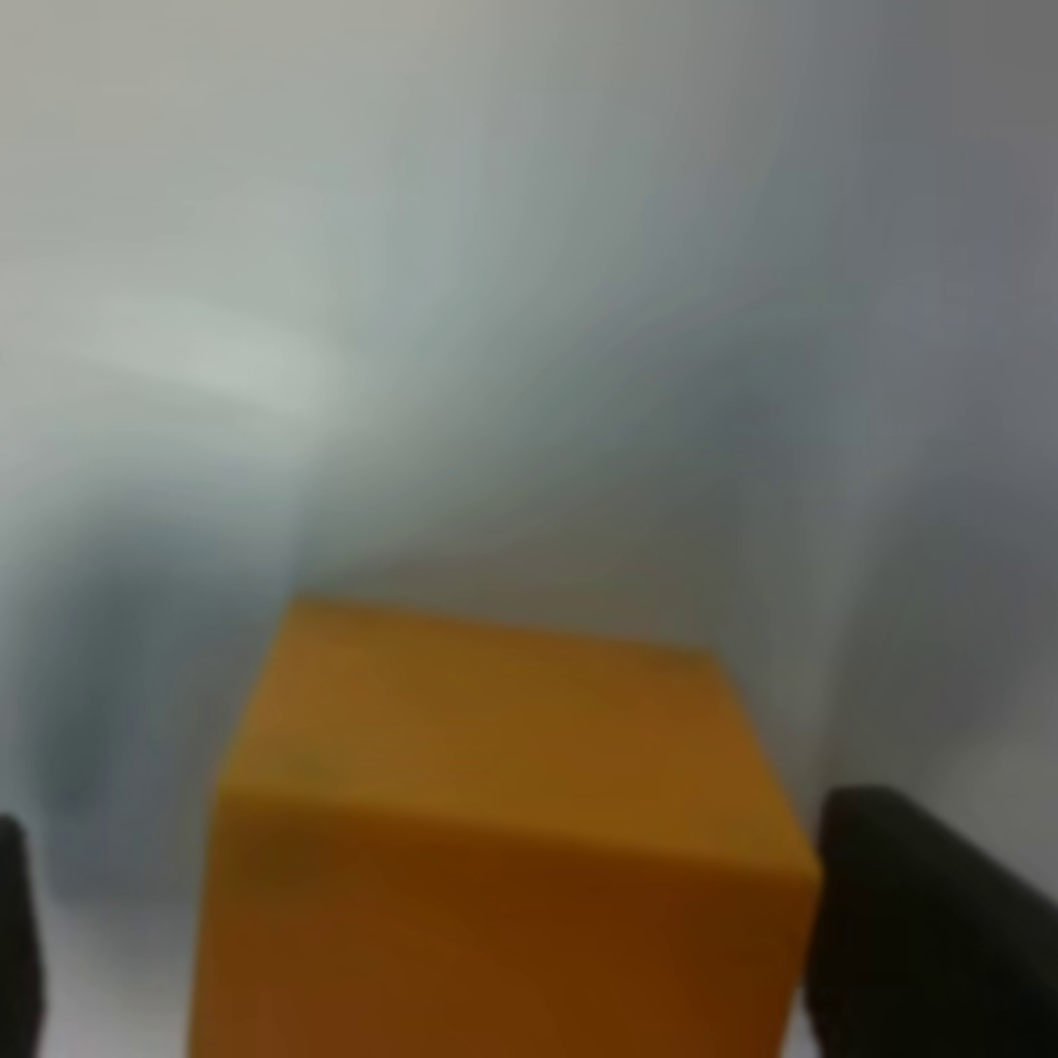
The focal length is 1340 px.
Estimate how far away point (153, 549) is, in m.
0.121
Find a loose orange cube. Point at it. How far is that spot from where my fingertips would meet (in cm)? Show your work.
Where the fingertips would meet: pixel (391, 865), depth ≈ 12.0 cm
Loose orange cube: pixel (503, 847), depth ≈ 9.2 cm
Ahead = object depth - fingertip depth = 9.2 - 12.0 = -2.8 cm
Right of the fingertips ≈ 0.7 cm
Down from the fingertips ≈ -0.8 cm
Straight-line distance = sqrt(ahead^2 + right^2 + down^2) = sqrt((-2.8)^2 + 0.7^2 + (-0.8)^2) = 3.0 cm
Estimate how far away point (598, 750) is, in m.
0.104
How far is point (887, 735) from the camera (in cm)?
12.1
